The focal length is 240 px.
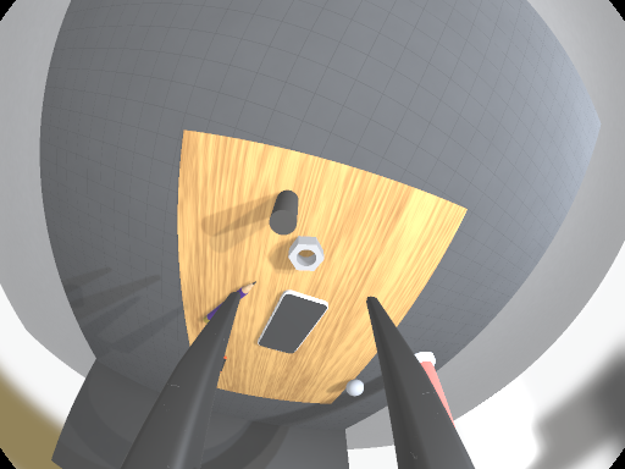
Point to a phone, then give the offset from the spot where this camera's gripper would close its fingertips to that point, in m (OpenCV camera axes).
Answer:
(292, 321), offset (-0.026, 0.098, 0.210)

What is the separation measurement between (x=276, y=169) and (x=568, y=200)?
57.1 cm

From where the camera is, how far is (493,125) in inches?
8.86

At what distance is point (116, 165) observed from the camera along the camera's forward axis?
23.6cm

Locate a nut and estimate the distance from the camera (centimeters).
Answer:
(303, 260), 30.2 centimeters

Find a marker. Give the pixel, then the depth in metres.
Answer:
(243, 292), 0.323 metres

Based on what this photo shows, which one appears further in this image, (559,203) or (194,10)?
(559,203)

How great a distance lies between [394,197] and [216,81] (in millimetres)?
248

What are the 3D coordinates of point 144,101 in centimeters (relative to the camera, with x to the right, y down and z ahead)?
(-20.4, -16.1, 20.3)

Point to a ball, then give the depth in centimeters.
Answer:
[354, 387], 45.2 centimeters

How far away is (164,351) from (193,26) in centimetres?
61.8

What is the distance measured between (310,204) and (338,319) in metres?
0.206

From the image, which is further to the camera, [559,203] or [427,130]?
[559,203]

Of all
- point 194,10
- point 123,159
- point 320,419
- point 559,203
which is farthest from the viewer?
point 320,419

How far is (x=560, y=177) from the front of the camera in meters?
0.253

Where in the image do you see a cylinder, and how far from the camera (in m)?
(285, 213), 0.215 m

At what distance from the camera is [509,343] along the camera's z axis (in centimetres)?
166.0

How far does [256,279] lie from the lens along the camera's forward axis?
327 mm

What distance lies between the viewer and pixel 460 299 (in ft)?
1.219

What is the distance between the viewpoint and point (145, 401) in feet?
1.741

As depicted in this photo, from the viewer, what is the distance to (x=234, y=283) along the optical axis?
13.02 inches

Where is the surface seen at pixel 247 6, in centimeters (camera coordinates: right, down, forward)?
(-7.0, -24.5, 16.2)
